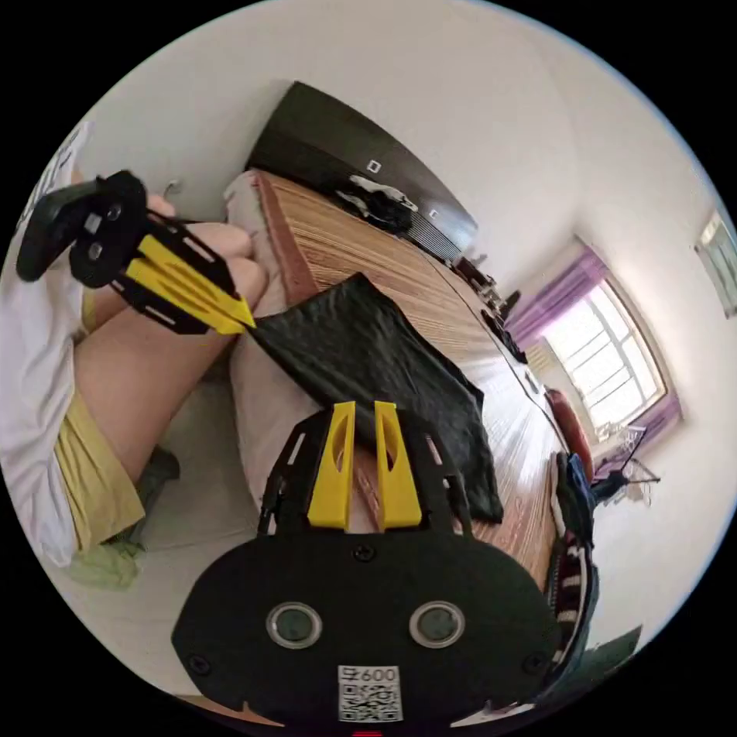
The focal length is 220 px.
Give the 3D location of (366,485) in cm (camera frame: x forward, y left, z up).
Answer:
(22.1, 0.2, -12.9)

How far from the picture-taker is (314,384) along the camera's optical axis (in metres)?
0.246

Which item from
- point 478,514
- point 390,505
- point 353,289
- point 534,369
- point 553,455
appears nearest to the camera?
point 390,505

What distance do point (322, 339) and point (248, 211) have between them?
1.898 feet

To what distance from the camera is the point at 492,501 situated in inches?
11.39

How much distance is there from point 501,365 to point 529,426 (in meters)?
0.345

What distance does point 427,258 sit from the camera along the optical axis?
1.471 metres

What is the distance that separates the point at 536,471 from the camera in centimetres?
48.5

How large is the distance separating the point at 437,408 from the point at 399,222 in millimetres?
1219

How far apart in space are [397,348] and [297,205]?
0.690 metres

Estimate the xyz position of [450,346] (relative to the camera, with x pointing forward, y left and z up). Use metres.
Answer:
(0.650, -0.257, 0.069)

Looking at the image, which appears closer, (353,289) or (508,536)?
(508,536)

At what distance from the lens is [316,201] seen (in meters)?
0.827

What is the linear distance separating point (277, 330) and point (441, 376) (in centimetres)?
34.3

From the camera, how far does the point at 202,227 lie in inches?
11.71

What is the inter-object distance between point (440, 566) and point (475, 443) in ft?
1.310

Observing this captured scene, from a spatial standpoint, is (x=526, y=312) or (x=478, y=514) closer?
(x=478, y=514)

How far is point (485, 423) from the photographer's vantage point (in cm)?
50.1

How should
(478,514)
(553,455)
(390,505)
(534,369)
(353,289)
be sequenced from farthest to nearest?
(534,369) > (553,455) > (353,289) > (478,514) > (390,505)

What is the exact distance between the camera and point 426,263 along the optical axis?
126.9cm

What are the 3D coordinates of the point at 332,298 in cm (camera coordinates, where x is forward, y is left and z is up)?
(38.6, 6.5, 12.9)

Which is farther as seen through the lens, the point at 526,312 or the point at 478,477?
the point at 526,312

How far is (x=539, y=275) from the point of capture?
356.5 centimetres
